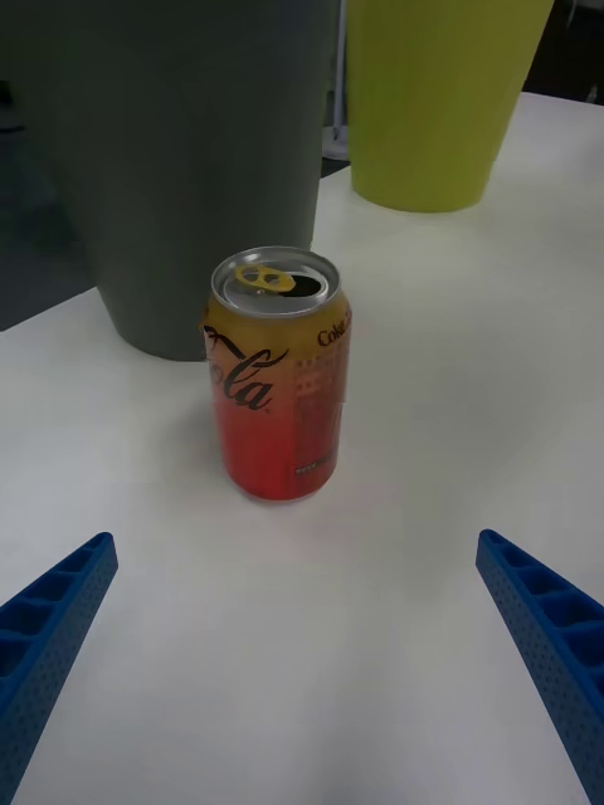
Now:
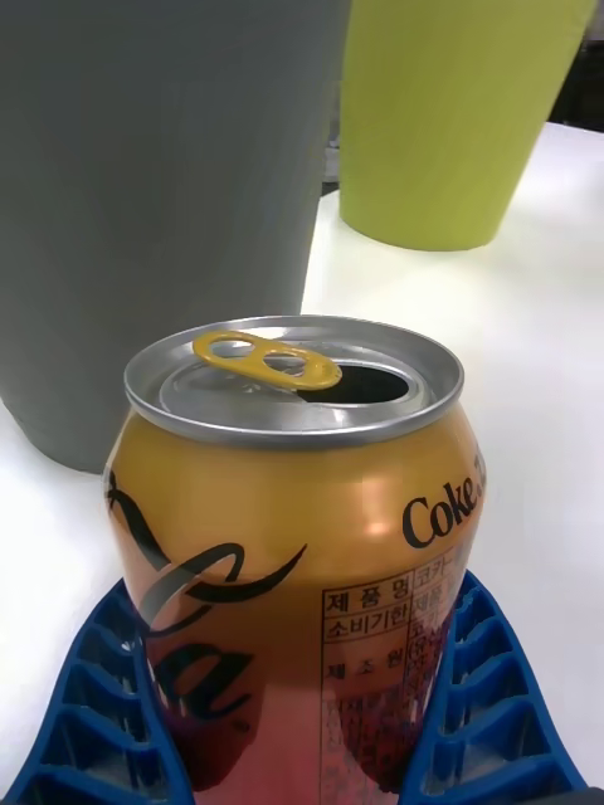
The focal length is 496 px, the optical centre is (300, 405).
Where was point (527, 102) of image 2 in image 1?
[495, 86]
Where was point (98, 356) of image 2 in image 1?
[178, 262]
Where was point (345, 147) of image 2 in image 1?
[352, 132]
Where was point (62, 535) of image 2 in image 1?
[151, 390]
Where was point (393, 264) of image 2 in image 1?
[392, 223]
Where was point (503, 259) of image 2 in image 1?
[487, 217]
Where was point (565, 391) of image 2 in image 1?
[517, 310]
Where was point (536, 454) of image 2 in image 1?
[484, 349]
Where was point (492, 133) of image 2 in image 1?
[468, 113]
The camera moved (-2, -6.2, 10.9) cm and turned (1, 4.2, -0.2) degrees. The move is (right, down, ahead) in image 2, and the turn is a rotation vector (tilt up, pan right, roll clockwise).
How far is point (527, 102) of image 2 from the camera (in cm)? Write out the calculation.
In image 1: (495, 86)
Lens distortion: small
Without the rotation = (495, 86) rotated by (-1, -4.2, 0.2) degrees = (453, 107)
Shift in x = 453 − 527 = -74 px
Pixels from centre = 453 − 300 = 153 px
Depth = (focal length × move right − pixels from centre × move ahead) ÷ shift = (496 × (-2) − 153 × 10.9) ÷ (-74) = (-992 − 1667.7) ÷ (-74) = -2659.7 ÷ (-74) = 35.9 cm
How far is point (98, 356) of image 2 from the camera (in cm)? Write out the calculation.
In image 1: (178, 262)
Lens distortion: small
Without the rotation = (178, 262) rotated by (-1, -4.2, 0.2) degrees = (140, 268)
Shift in y = 268 − 356 = -88 px
Pixels from centre = 268 − 405 = -137 px
Depth = (focal length × move down − pixels from centre × move ahead) ÷ shift = (496 × (-6.2) − (-137) × 10.9) ÷ (-88) = (-3075.2 − (-1493.3)) ÷ (-88) = -1581.9 ÷ (-88) = 18.0 cm
